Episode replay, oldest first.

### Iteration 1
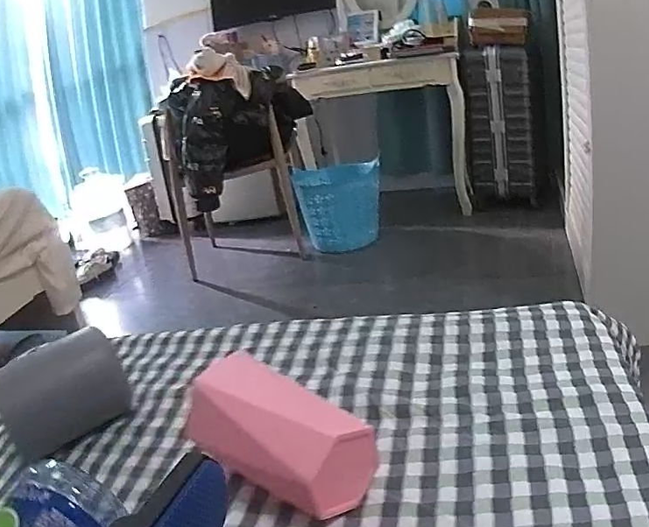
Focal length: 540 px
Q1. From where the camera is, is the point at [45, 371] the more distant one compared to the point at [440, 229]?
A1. No.

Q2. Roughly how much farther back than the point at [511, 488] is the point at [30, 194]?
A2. 1.36 m.

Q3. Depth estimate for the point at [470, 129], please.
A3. 2.18 m.

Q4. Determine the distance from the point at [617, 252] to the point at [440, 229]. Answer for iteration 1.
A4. 1.13 m.

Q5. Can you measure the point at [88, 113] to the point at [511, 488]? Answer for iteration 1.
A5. 3.82 m.


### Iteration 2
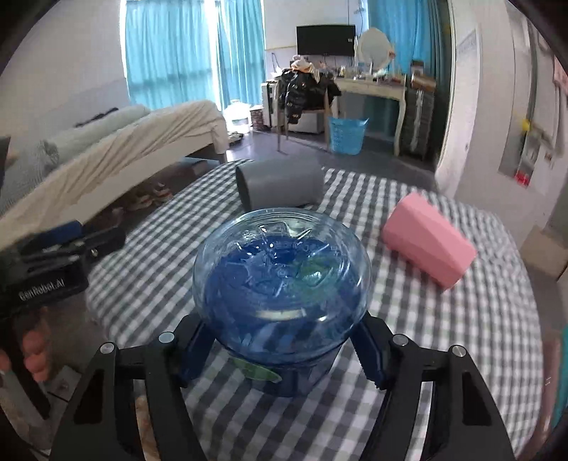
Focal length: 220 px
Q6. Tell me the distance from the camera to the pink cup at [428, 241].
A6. 0.17 m.

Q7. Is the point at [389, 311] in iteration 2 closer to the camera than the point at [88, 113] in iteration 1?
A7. Yes.

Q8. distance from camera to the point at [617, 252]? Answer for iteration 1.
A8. 1.06 m.


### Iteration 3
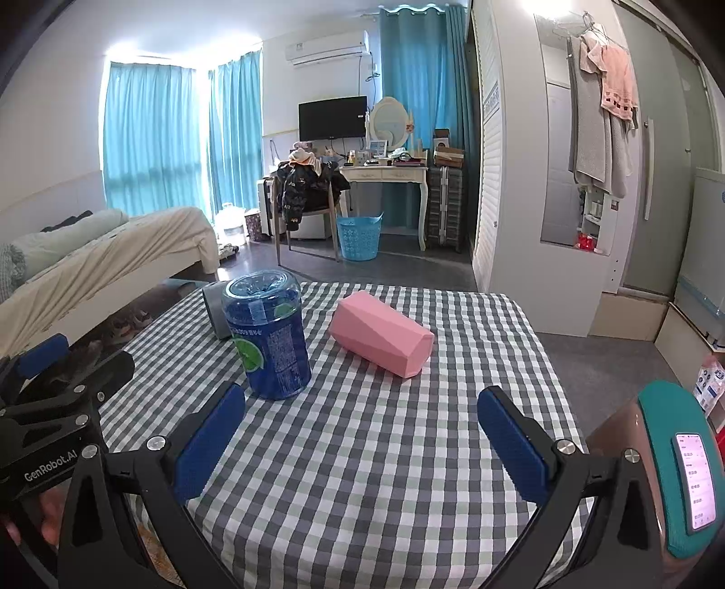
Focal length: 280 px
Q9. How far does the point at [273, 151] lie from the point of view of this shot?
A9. 2.74 m.

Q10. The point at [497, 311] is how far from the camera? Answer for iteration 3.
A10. 0.38 m.

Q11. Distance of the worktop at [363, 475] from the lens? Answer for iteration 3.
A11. 0.18 m.

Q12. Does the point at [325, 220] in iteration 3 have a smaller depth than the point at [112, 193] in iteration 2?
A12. No.

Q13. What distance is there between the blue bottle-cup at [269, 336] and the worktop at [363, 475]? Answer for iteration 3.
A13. 0.13 m.

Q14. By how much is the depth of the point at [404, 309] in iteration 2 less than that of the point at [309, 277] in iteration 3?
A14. 1.70 m.

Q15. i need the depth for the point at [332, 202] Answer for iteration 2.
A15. 0.30 m.

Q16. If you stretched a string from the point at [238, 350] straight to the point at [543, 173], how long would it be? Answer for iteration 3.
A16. 1.19 m.

